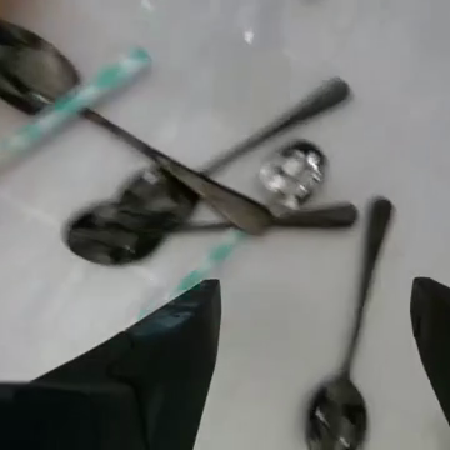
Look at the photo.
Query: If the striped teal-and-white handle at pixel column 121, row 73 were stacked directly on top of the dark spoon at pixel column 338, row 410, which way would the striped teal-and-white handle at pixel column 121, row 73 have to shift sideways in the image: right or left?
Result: Right
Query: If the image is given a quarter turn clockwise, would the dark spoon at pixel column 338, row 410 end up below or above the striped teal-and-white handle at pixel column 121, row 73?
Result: Below
